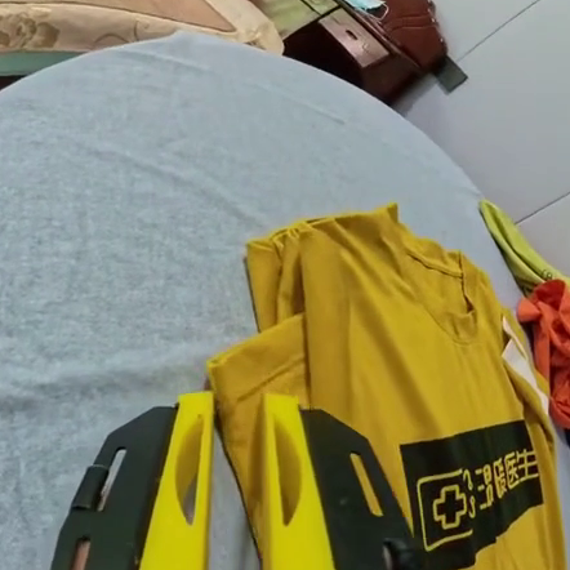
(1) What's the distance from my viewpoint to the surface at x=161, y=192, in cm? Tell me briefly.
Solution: I'd estimate 21.9 cm.
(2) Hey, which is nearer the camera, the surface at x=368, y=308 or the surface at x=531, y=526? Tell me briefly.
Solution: I'd say the surface at x=368, y=308.
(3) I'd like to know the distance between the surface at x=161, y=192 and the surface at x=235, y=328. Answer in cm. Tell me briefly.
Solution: Around 9.7 cm, point to point.
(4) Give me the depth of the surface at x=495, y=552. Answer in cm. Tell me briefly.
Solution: 25.0 cm or so.
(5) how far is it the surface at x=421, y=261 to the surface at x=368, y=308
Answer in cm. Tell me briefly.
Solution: Just about 14.1 cm.
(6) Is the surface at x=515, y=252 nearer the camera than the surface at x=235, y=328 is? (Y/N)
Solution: N
